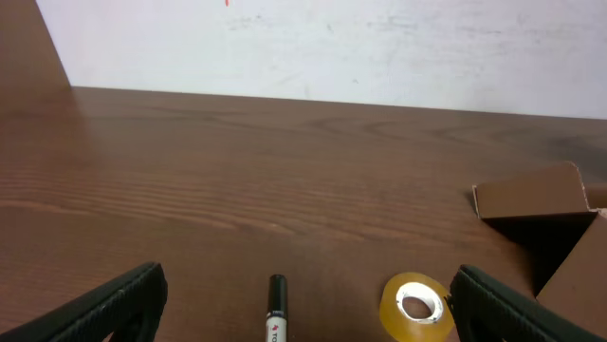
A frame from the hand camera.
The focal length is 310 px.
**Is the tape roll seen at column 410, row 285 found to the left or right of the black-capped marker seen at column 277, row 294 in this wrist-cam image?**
Right

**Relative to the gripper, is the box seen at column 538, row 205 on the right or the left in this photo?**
Right

